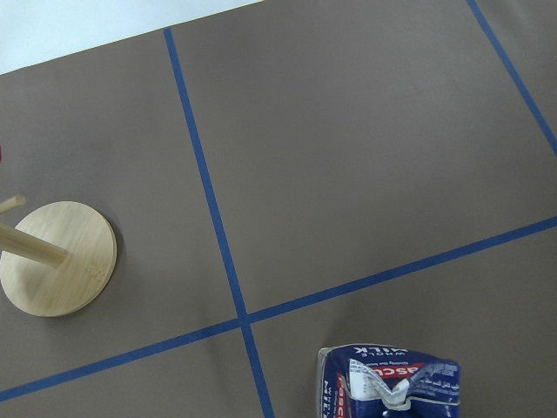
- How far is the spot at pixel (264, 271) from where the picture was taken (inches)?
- Roughly 17.4 in from the viewpoint.
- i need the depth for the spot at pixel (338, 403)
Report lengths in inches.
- Somewhere near 10.5 in.
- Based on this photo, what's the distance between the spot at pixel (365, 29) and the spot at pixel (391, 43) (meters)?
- ~0.041 m
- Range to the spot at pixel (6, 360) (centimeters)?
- It's roughly 42.5 cm from the lens.
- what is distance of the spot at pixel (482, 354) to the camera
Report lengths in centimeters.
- 40.7 cm from the camera.
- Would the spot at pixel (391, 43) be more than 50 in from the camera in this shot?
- No
